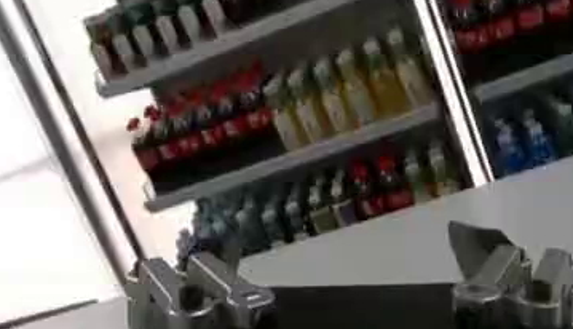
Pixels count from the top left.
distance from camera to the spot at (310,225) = 5ft
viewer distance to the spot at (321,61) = 5ft
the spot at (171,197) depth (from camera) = 5ft
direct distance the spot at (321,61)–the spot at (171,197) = 2ft
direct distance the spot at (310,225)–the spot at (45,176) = 5ft
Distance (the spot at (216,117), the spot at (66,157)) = 4ft
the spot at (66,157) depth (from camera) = 8ft
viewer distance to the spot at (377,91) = 4ft
